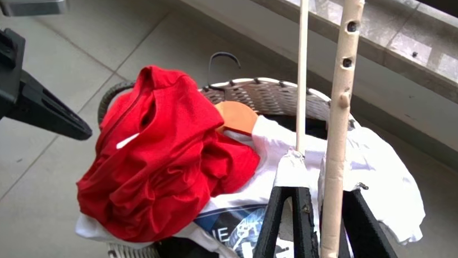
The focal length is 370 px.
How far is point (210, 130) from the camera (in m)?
0.451
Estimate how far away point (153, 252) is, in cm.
54.7
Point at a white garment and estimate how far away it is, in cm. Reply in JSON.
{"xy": [224, 229], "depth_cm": 44.7}
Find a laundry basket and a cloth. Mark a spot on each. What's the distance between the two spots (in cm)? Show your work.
Laundry basket: pixel (269, 94), depth ~ 53.6 cm
Cloth: pixel (166, 164), depth ~ 40.6 cm
Offset across the image ~ 15.4 cm
Depth offset = 53.6 - 40.6 = 13.0 cm
Distance = sqrt(offset across the image**2 + depth offset**2) = sqrt(15.4**2 + 13.0**2) = 20.2 cm
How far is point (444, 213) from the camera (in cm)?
74.4
